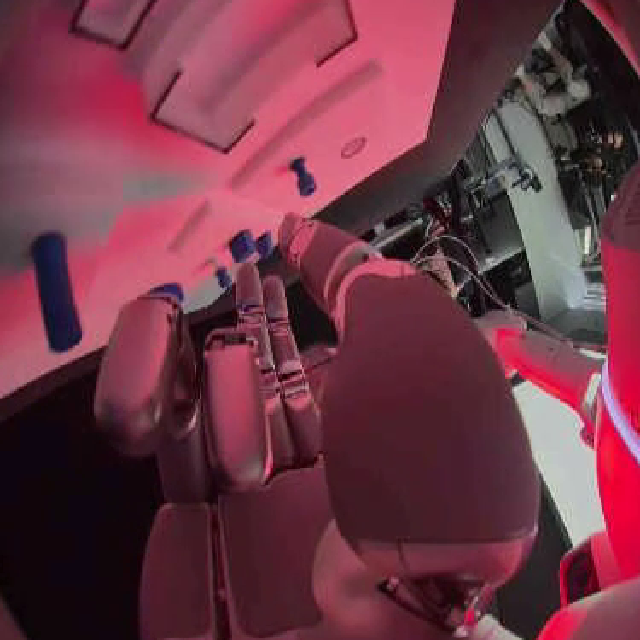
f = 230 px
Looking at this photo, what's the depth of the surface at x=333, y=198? 27.1 cm.
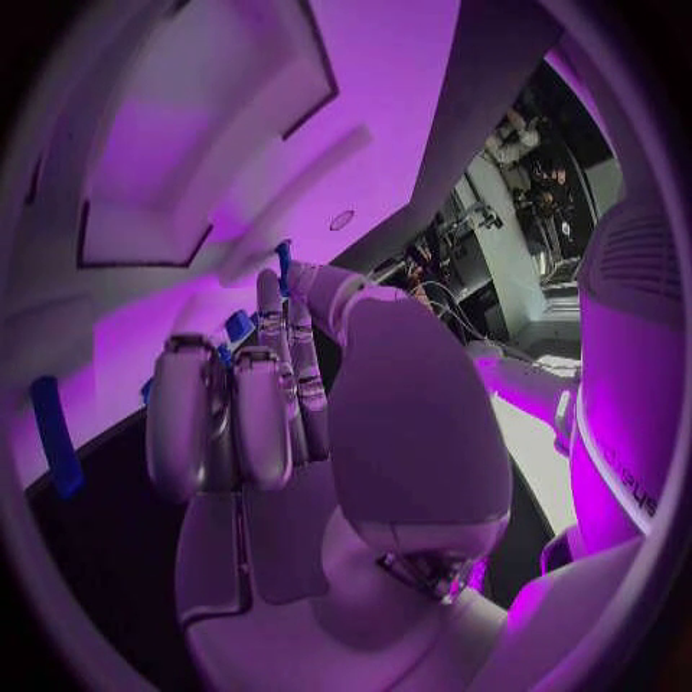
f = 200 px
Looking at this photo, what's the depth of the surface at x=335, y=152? 7.7 cm.
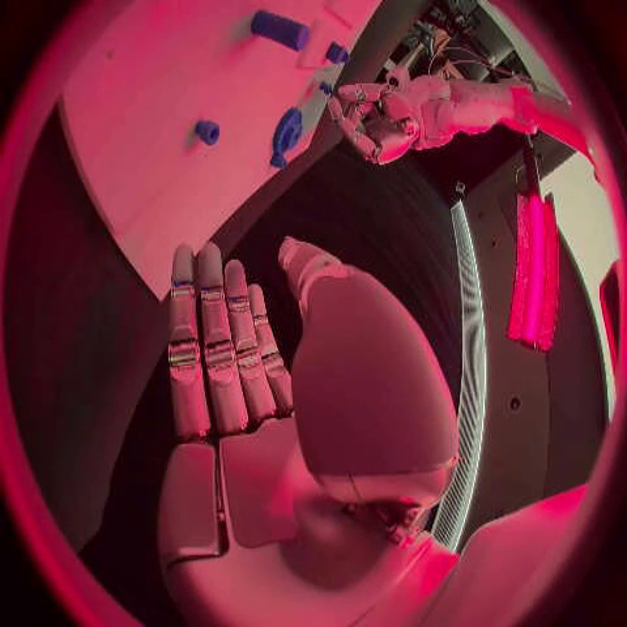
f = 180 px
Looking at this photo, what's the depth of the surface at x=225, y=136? 12.2 cm.
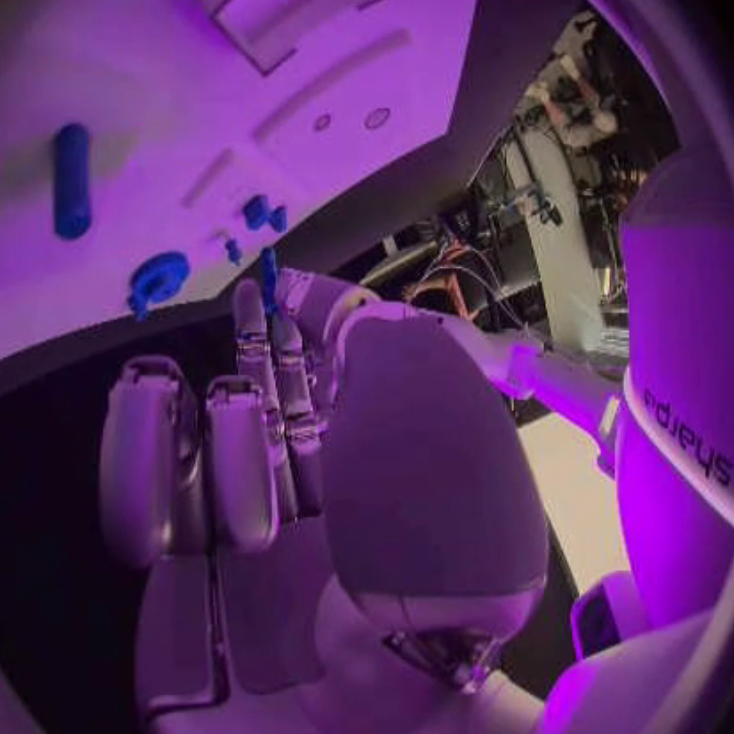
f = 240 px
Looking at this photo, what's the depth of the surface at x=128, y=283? 14.8 cm.
